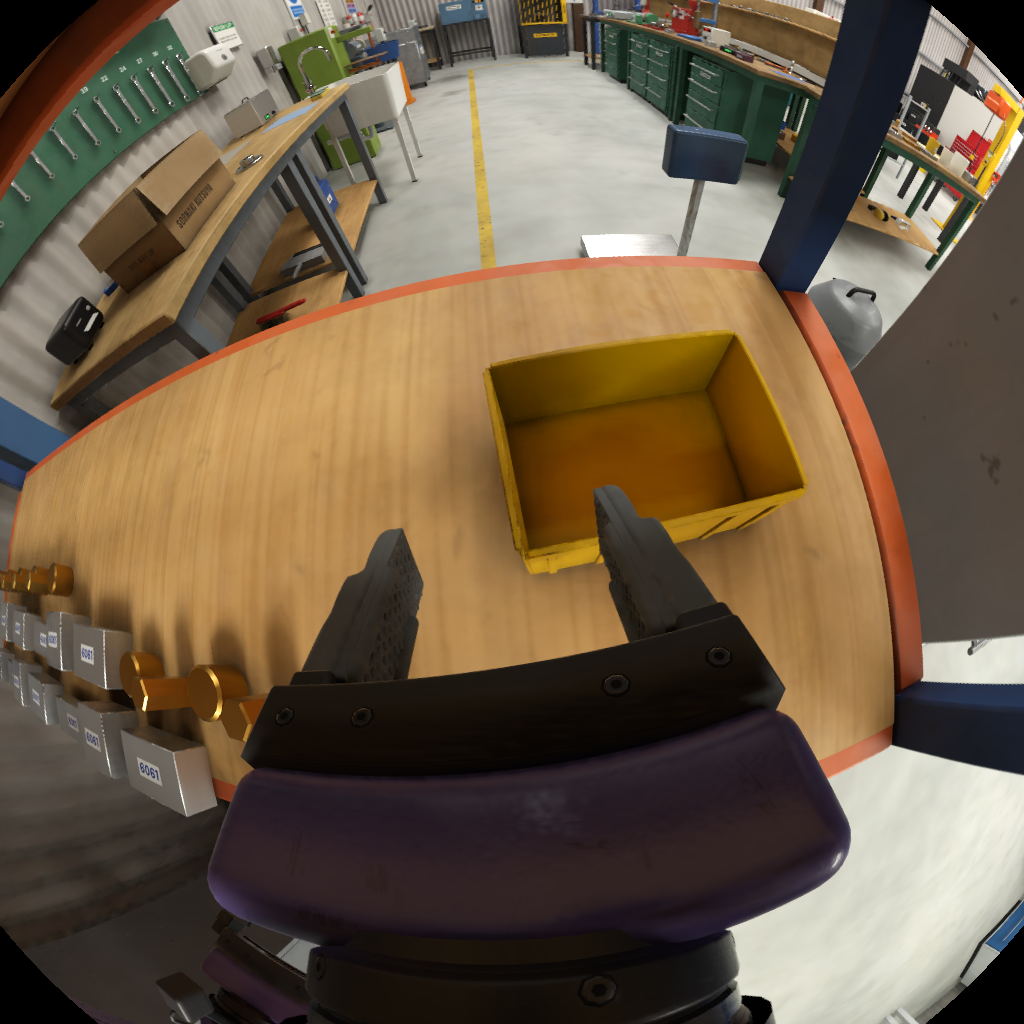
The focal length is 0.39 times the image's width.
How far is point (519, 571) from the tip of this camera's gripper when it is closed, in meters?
0.096

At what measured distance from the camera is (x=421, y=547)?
0.256 m

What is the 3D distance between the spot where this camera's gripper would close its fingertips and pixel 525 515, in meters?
0.098

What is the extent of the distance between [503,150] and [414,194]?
799 millimetres

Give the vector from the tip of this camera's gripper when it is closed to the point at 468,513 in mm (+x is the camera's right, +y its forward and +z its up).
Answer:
(-25, 106, 10)

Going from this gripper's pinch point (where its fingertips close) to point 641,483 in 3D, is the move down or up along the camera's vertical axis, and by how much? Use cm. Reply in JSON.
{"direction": "up", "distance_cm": 2.9}

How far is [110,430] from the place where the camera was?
14.18 inches

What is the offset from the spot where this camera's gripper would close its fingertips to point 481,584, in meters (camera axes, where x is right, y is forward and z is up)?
(-0.016, 0.092, -0.035)

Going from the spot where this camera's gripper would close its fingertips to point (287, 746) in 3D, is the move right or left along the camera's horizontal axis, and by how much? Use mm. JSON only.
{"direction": "left", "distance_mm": 36}

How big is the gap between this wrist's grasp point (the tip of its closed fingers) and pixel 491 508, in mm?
107

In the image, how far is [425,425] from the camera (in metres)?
0.282

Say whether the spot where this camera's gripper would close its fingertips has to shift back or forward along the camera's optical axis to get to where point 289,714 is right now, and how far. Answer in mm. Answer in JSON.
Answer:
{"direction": "back", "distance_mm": 93}

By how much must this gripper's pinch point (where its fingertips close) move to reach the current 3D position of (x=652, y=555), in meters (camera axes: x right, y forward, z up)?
(0.040, -0.054, -0.001)

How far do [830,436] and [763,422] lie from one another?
0.119m

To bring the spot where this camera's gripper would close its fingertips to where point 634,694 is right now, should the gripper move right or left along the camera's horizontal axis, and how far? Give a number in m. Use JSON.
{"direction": "right", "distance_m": 0.022}

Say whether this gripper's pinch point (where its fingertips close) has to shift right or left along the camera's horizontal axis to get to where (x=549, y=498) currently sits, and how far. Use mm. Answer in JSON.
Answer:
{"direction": "right", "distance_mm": 27}

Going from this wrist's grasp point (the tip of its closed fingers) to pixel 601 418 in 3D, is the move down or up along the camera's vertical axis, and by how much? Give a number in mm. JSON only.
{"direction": "up", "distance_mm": 75}

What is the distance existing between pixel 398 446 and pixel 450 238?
1.980 meters

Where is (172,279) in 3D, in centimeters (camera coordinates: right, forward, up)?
(-76.9, 55.1, 52.7)

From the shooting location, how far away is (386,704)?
6.1 cm
